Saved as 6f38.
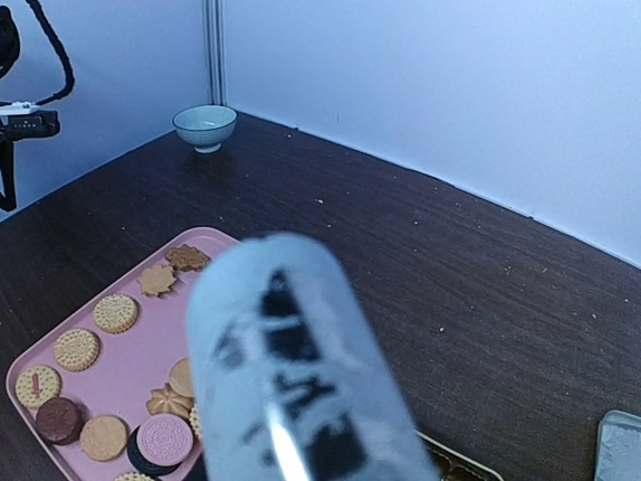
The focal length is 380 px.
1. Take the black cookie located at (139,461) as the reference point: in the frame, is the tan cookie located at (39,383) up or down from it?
up
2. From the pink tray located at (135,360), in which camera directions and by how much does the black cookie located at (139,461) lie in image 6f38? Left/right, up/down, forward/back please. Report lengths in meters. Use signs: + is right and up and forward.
(0.029, -0.051, -0.087)
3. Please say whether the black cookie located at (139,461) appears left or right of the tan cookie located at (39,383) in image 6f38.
right
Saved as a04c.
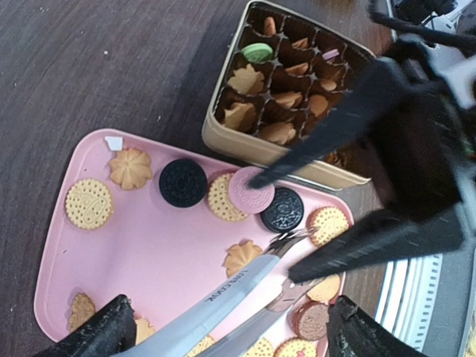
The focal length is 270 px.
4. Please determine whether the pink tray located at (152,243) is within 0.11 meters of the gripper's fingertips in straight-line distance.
No.
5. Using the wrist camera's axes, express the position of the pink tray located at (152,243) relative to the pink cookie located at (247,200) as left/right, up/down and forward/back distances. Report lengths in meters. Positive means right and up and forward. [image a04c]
(-0.089, -0.041, -0.012)
